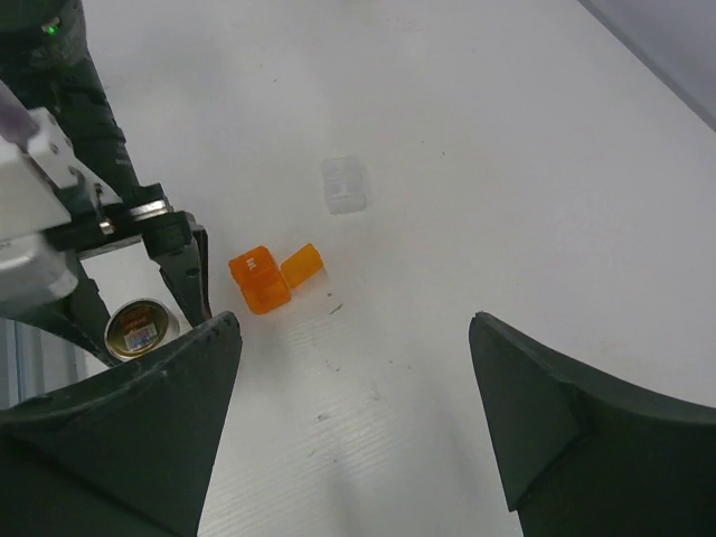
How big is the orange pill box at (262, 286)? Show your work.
Actual size ≈ 6.0 cm
Edge pixels: (246, 253), (273, 308)
Size in the image = √((273 - 246)² + (308 - 253)²) = 61 px
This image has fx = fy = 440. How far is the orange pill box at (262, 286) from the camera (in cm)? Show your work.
Distance from the camera = focal length × actual size / size in the image = 440 × 6.0 / 61 = 43.3 cm
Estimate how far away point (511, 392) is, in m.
0.111
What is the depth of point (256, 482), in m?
0.349
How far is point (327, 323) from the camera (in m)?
0.405
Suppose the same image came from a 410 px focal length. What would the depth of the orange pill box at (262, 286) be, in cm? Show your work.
Distance from the camera = focal length × actual size / size in the image = 410 × 6.0 / 61 = 40.3 cm
